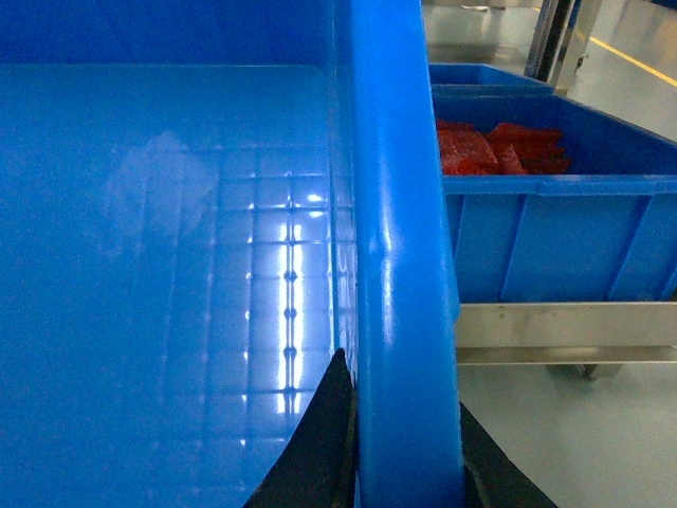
### What is the distance between pixel (103, 290) and pixel (181, 102), measured point to point? Measure in centimetres.
12.7 cm.

### What's the distance from my viewpoint to pixel (407, 44)? Measure in centimetres.
9.2 cm.

### I'd like the distance from the camera to pixel (125, 70). Measure in centimetres.
27.8 cm.

### Is pixel (321, 159) less than 60 cm out from the lens? (yes/no)
Yes.

### How far does pixel (243, 18) lie from the point of view of this shot? Measure in centimetres.
26.5 cm.

### checking depth order, pixel (103, 290) or pixel (95, 86) nearer the camera?
Pixel (103, 290).

### Measure pixel (407, 44) to pixel (95, 86), straight line. Measure in centimetres.
26.4 cm.

